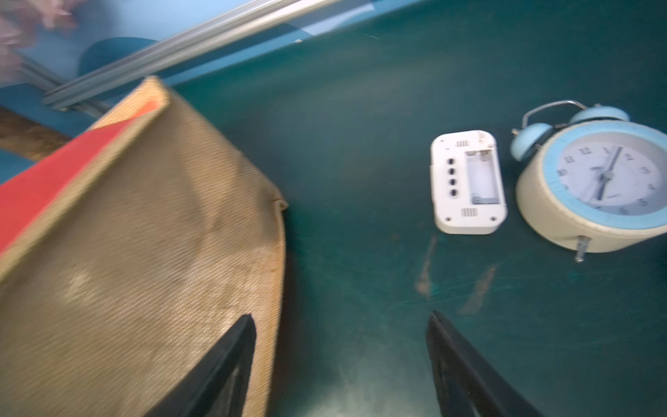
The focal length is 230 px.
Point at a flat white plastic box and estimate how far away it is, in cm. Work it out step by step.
Location: (469, 181)
Endpoints: (460, 132), (473, 234)
Size in the image = √((473 - 460)² + (234 - 132)²) = 103 px
True size ≈ 9.1 cm
Depth = focal length × true size / size in the image = 230 × 9.1 / 103 = 20.3 cm
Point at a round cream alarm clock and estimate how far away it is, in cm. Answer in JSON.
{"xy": [595, 188], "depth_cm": 16.4}
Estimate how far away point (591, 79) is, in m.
0.233
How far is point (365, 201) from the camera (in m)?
0.275
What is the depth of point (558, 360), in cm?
17.4
